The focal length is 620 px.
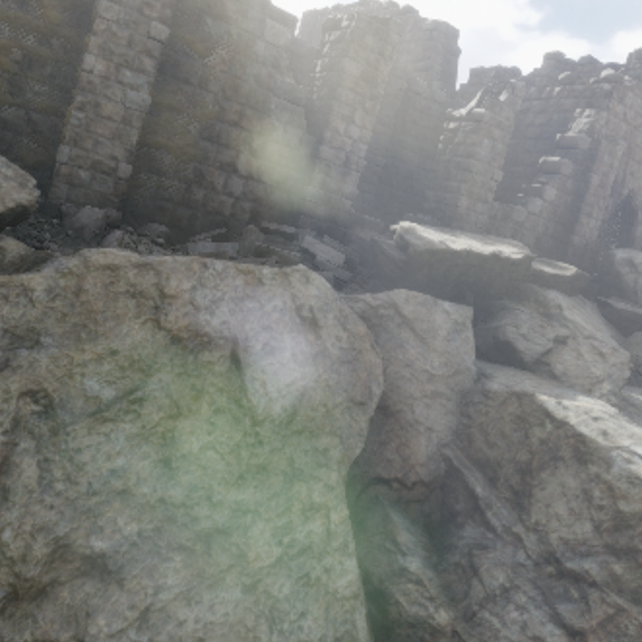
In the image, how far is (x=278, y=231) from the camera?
12611 millimetres

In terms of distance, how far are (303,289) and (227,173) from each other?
16.3 ft

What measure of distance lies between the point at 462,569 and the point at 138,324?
5483 millimetres

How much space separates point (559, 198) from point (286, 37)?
35.1 ft

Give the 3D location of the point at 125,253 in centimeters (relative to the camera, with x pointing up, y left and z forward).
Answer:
(93, 261, 803)

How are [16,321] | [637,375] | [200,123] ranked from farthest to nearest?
[637,375] → [200,123] → [16,321]

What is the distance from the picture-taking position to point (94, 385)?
7342 millimetres

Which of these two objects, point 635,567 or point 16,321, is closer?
point 16,321

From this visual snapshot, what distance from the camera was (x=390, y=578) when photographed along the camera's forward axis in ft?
28.8

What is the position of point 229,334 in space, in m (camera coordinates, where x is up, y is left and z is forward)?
(-0.14, 1.23, 8.27)

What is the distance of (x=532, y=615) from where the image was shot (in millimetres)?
8541

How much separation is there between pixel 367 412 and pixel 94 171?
6.51 meters

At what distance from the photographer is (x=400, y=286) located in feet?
39.0

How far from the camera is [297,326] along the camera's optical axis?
8.72 meters

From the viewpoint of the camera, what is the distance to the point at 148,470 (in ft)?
24.2

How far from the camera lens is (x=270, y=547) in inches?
307

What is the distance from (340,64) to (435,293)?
551cm

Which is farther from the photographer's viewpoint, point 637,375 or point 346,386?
point 637,375

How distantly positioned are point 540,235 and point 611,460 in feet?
37.3

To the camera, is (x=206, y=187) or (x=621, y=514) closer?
(x=621, y=514)

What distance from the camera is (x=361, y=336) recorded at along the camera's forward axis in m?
9.22

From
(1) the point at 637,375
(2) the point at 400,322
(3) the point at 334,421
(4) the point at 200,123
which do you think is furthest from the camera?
(1) the point at 637,375

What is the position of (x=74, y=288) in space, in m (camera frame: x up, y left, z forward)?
(0.44, 3.10, 7.60)
